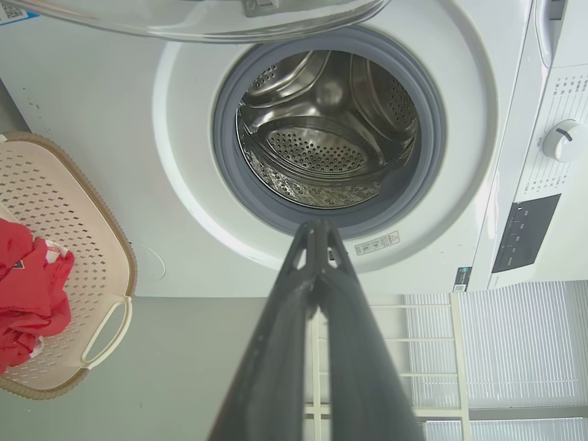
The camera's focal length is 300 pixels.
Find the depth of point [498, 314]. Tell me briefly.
The camera sees point [498, 314] at a depth of 1666 mm.
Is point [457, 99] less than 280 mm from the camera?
No.
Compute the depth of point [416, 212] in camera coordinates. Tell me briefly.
From the lens, point [416, 212] is about 491 mm away.
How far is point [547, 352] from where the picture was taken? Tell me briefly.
The depth of point [547, 352] is 1543 mm.
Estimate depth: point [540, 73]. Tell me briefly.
In this image, the depth of point [540, 73] is roughly 340 mm.
